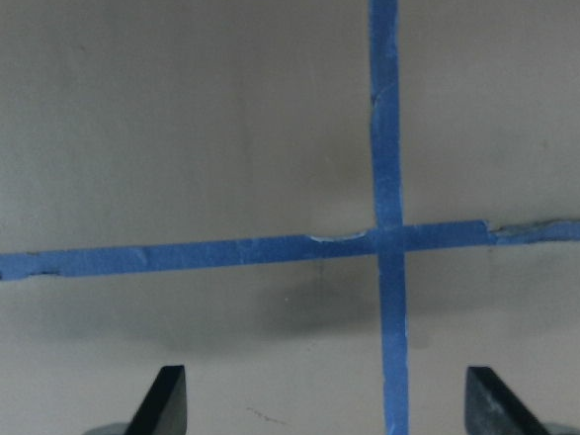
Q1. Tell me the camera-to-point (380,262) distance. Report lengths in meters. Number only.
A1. 0.174

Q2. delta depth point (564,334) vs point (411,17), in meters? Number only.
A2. 0.027

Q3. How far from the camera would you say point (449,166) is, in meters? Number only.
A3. 0.168

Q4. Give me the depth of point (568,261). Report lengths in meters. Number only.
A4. 0.177

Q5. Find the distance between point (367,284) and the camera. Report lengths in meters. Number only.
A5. 0.175

